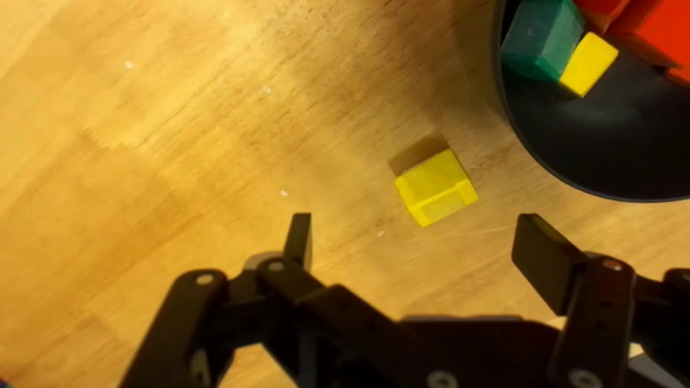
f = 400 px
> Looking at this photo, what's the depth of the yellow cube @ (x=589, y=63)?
215 millimetres
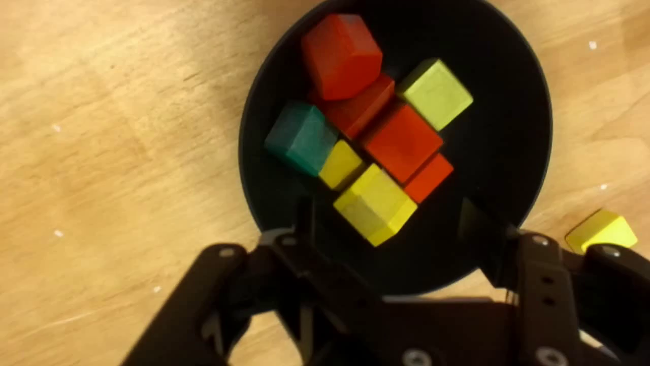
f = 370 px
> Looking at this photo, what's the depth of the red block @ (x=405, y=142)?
225 millimetres
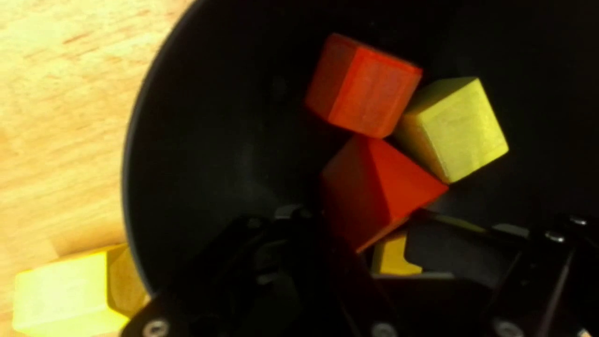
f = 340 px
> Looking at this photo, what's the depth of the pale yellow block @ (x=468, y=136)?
132 millimetres
